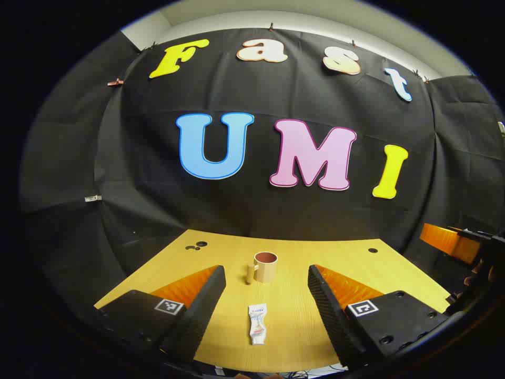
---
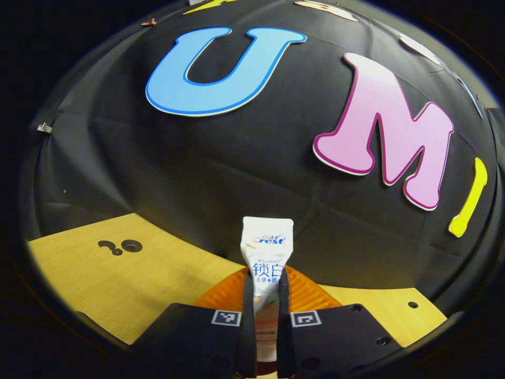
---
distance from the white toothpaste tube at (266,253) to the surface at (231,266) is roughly two hundred ninety-nine millimetres
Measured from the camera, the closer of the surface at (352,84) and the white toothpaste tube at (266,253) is the white toothpaste tube at (266,253).
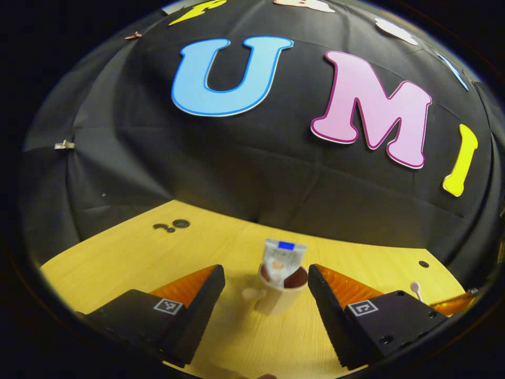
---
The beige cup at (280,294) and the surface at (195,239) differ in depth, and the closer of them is the beige cup at (280,294).
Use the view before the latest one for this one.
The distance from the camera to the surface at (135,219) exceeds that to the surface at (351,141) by one hundred seventy-nine millimetres.
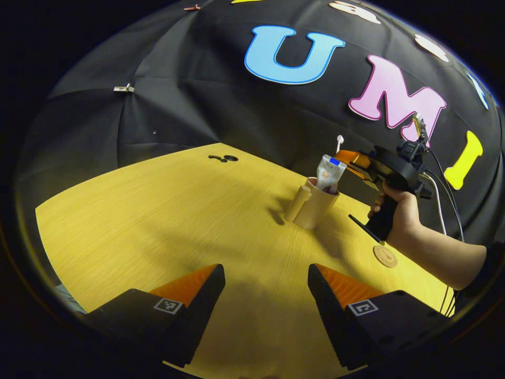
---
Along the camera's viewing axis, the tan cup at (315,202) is three hundred five millimetres out.
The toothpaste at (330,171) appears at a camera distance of two hundred ninety-one millimetres.
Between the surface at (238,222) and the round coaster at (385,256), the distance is three hundred seventy-two millimetres.
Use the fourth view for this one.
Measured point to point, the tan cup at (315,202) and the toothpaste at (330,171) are seventy-four millimetres apart.
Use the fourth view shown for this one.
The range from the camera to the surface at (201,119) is six hundred forty-four millimetres.
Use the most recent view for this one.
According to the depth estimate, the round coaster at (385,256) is two hundred eighty-eight millimetres from the camera.
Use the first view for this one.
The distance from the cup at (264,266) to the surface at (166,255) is four hundred eighteen millimetres.
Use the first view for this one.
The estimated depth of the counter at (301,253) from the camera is six hundred eighty millimetres.
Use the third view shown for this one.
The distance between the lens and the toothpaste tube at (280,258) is one hundred seventy-six millimetres.
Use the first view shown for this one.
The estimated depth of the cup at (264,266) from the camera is four hundred seventy-one millimetres.
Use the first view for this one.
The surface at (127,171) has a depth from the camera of six hundred eighty-eight millimetres.
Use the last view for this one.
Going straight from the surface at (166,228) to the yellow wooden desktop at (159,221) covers twenty-one millimetres.
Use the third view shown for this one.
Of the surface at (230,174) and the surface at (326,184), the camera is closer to the surface at (326,184).
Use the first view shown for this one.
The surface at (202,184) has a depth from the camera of seven hundred thirty-nine millimetres.
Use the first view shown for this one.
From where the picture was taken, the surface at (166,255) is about five hundred eighty-nine millimetres away.
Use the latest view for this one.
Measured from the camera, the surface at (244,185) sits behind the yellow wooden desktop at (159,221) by one hundred ninety-one millimetres.
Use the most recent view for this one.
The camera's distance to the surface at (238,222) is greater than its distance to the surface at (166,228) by sixty-three millimetres.
